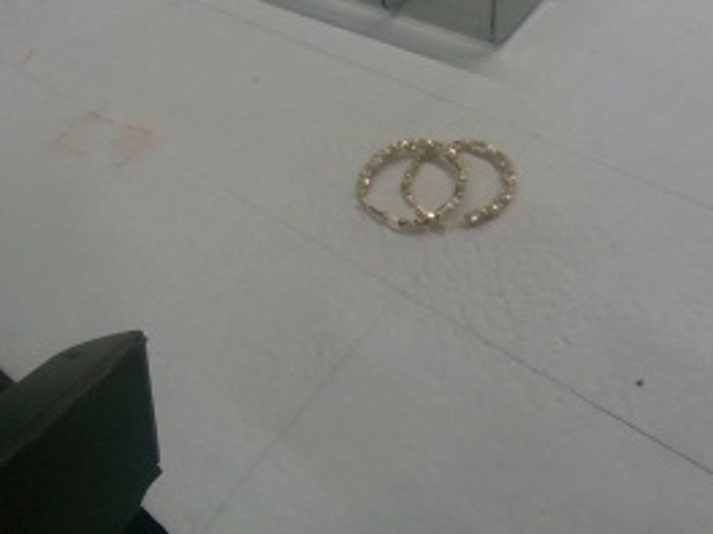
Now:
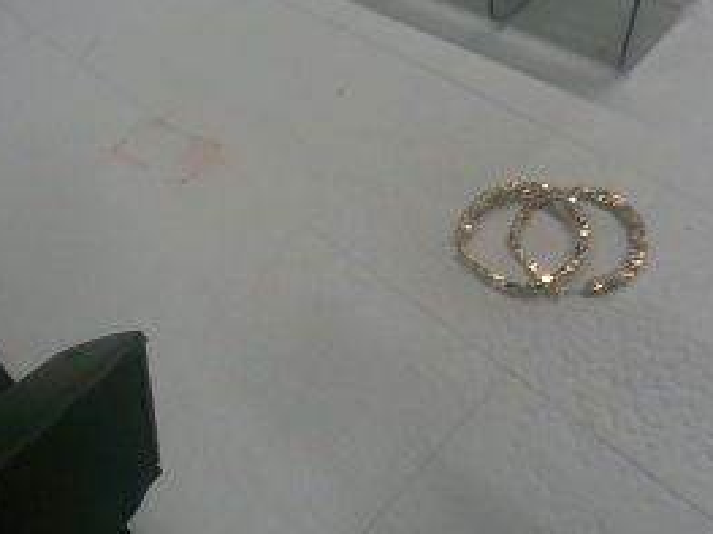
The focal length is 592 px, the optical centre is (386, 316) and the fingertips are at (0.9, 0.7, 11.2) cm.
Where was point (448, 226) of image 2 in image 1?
[350, 181]
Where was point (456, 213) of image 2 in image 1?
[357, 170]
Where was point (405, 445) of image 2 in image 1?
[318, 359]
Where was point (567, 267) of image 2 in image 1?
[448, 204]
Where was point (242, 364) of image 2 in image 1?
[176, 309]
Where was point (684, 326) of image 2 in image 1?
[546, 244]
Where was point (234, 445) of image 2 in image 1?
[172, 374]
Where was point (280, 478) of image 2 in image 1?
[213, 395]
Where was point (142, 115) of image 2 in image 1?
[79, 111]
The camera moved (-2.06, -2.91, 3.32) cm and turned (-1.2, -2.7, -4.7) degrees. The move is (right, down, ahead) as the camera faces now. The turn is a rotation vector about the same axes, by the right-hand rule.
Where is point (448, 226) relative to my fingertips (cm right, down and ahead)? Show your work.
Match in image 1: (350, 181)
Lens distortion: small
With the camera's turn undone = (350, 181) rotated by (1.2, 2.7, 4.7) degrees = (390, 167)
Disparity in y = 167 - 226 = -59 px
Pixels from centre = 167 - 316 = -149 px
Depth = (focal length · move down - pixels from centre · move ahead) / disparity = (592 · (-2.91) - (-149) · 3.32) / (-59) = (-1722.72 - (-494.68)) / (-59) = -1228.04 / (-59) = 20.8 cm
Right of the camera = (x - centre x) · depth / focal length = (448 - 386) · 20.8 / 592 = 2.2 cm
Down from the camera = (y - centre y) · depth / focal length = (226 - 316) · 20.8 / 592 = -3.2 cm
From the fingertips = (right, down, depth) - fingertips = (2.2, -3.2, 20.8) - (0.9, 0.7, 11.2) = (1.3, -3.9, 9.6) cm
Between the fingers? no
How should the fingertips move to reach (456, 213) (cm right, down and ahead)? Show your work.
Match in image 1: (357, 170)
Lens distortion: small
With the camera's turn undone = (357, 170) rotated by (1.2, 2.7, 4.7) degrees = (397, 156)
Disparity in x = 397 - 456 = -59 px
Pixels from centre = 397 - 386 = 11 px
Depth = (focal length · move right - pixels from centre · move ahead) / disparity = (592 · (-2.06) - 11 · 3.32) / (-59) = (-1219.52 - 36.52) / (-59) = -1256.04 / (-59) = 21.3 cm
Right of the camera = (x - centre x) · depth / focal length = (456 - 386) · 21.3 / 592 = 2.5 cm
Down from the camera = (y - centre y) · depth / focal length = (213 - 316) · 21.3 / 592 = -3.7 cm
From the fingertips = (right, down, depth) - fingertips = (2.5, -3.7, 21.3) - (0.9, 0.7, 11.2) = (1.6, -4.4, 10.1) cm
Between the fingers? no
